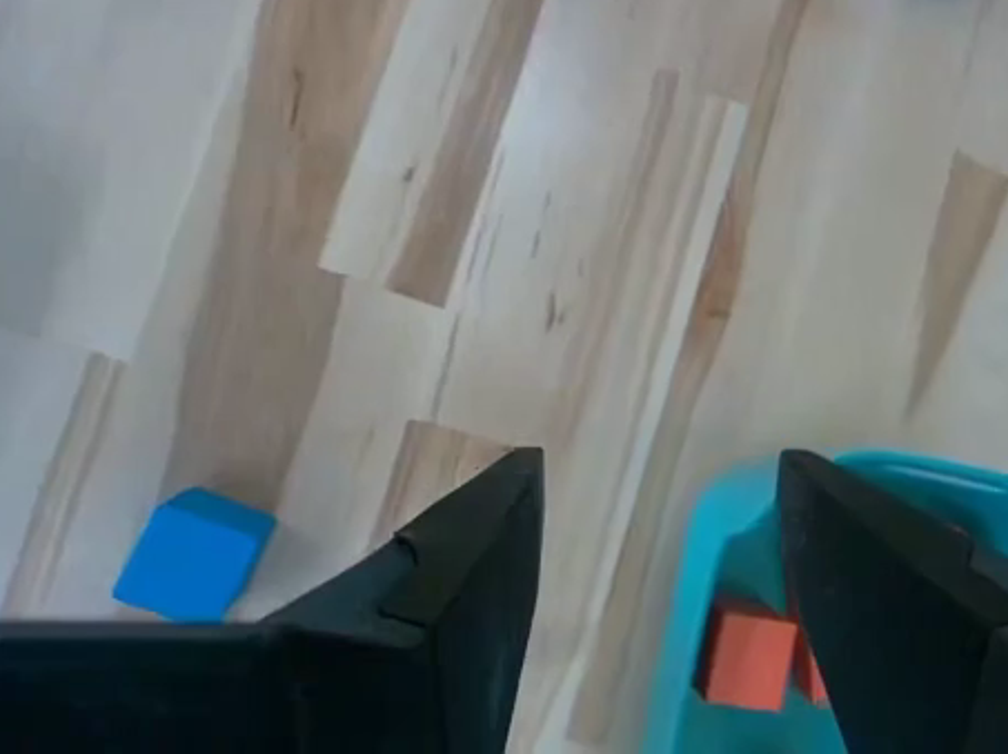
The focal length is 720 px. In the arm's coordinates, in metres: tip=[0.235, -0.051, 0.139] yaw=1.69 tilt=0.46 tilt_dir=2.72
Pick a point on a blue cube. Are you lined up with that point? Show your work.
Blue cube: pixel (192, 554)
Going straight down, the gripper lands at: (531, 430)
Offset right in the picture ≈ -0.103 m
Offset up in the picture ≈ -0.033 m
Picture right, in the arm's axes = (cos(yaw), sin(yaw)) = (cos(1.69), sin(1.69)) = (-0.119, 0.993)
Picture up, in the arm's axes = (-sin(yaw), cos(yaw)) = (-0.993, -0.119)
Move = offset right × picture right + offset up × picture up = -0.103 × (-0.119, 0.993) + (-0.033) × (-0.993, -0.119) = (0.045, -0.098) m
Target = tip + move = (0.235, -0.051) + (0.045, -0.098) = (0.280, -0.149) m
Length of the move = √(0.045² + (-0.098)²) = 0.108 m
Lined up (within 0.02 m)? 0.108 ≥ 0.02, so no
